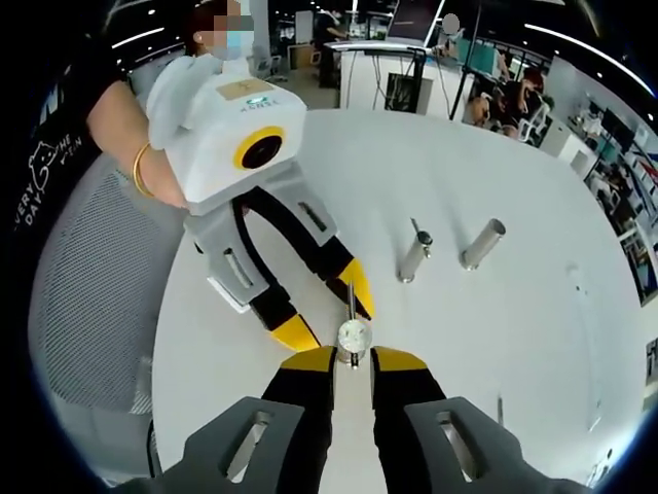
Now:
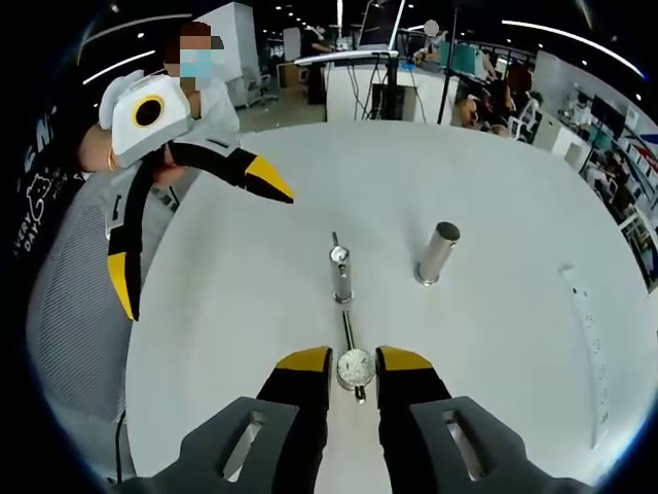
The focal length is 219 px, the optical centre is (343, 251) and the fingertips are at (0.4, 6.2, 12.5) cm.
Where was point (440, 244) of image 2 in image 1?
[489, 236]
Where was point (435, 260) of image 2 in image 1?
[483, 250]
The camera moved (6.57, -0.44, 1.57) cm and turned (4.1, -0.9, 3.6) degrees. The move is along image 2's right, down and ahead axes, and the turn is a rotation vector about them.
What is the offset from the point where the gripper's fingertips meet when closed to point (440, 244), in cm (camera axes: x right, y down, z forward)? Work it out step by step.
Match in image 1: (489, 236)
Lens distortion: too large to triangulate
Depth by eye ≈ 15.3 cm
Right of the camera ≈ 7.2 cm
Down from the camera ≈ -0.5 cm
From the fingertips = (right, down, depth) − fingertips = (7.2, -0.5, 15.3) − (0.4, 6.2, 12.5) = (6.8, -6.7, 2.8) cm
Is that point where the fingertips would close? no
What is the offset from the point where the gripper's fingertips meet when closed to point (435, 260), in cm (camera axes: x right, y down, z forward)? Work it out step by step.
Match in image 1: (483, 250)
Lens distortion: too large to triangulate
Depth by eye ≈ 16.7 cm
Right of the camera ≈ 7.5 cm
Down from the camera ≈ 0.8 cm
From the fingertips = (right, down, depth) − fingertips = (7.5, 0.8, 16.7) − (0.4, 6.2, 12.5) = (7.1, -5.4, 4.2) cm
Is that point where the fingertips would close? no
